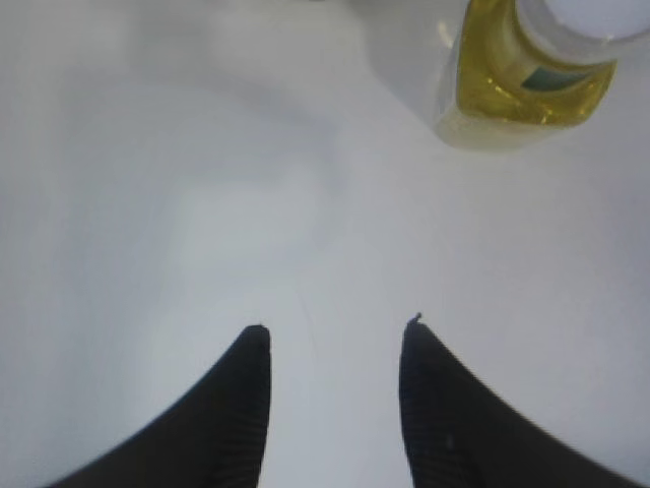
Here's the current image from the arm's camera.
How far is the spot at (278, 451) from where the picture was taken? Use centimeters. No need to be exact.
37 cm.

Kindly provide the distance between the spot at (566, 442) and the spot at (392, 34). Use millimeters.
295 mm.

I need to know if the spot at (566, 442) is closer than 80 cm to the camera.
Yes.

